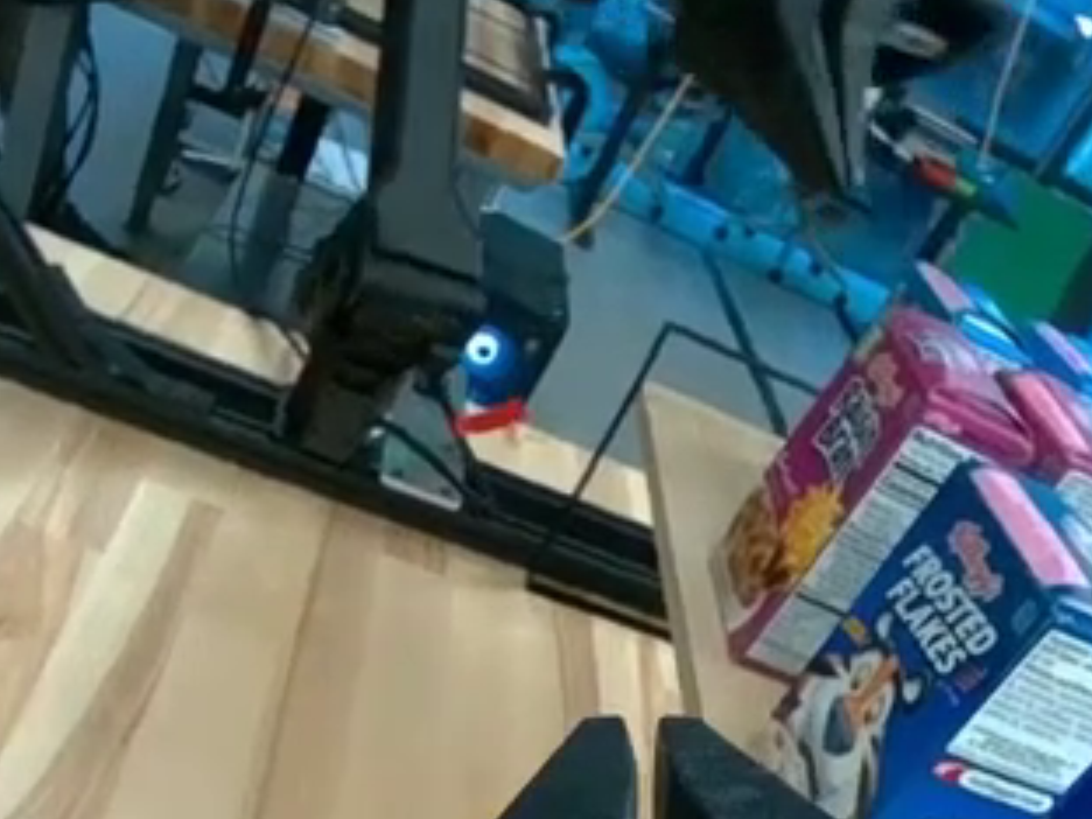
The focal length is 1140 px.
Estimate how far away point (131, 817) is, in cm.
43.0
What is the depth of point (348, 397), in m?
0.629
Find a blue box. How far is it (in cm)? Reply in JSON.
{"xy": [988, 673], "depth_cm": 27.4}
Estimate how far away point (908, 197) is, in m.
4.363
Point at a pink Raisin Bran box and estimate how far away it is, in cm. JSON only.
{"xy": [908, 418], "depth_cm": 37.2}
